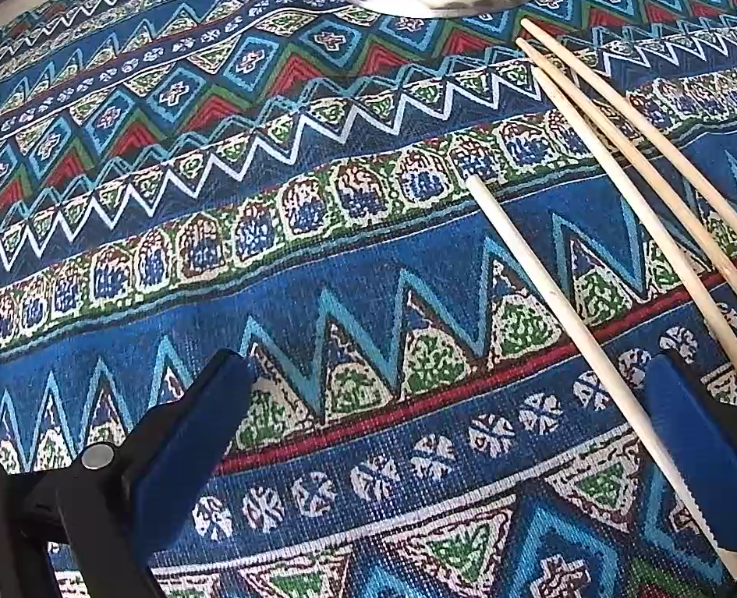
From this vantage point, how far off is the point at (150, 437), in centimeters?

8.7 cm

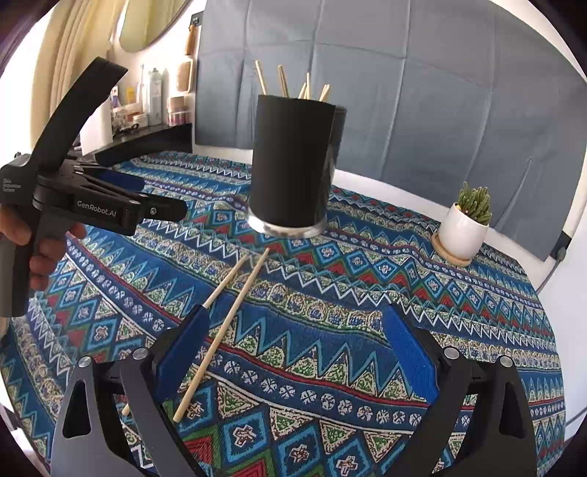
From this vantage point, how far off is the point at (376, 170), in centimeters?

48.3 cm

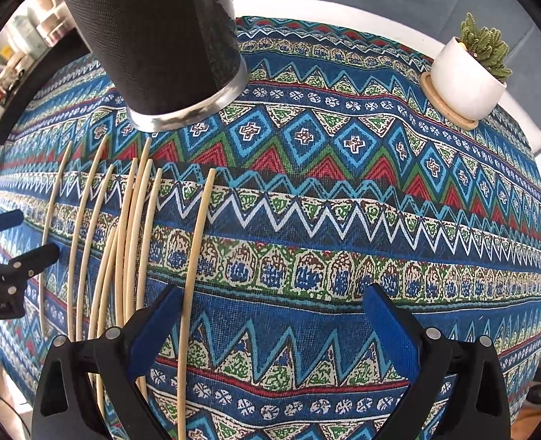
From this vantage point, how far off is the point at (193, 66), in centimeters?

11.1 cm

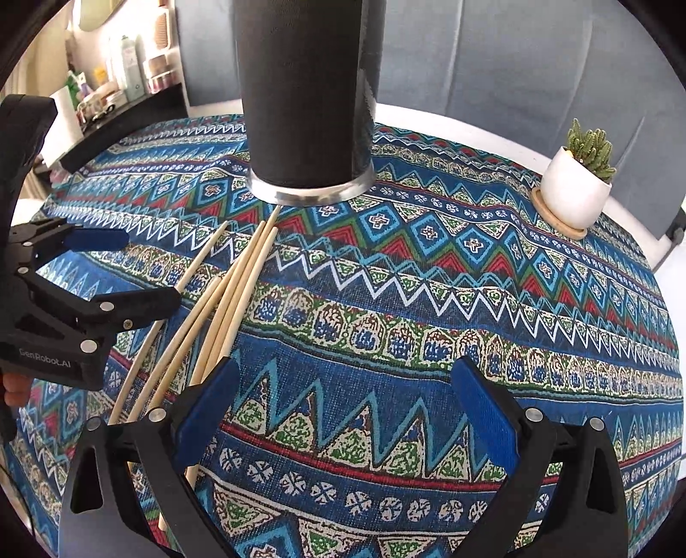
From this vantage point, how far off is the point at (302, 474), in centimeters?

9.1 cm

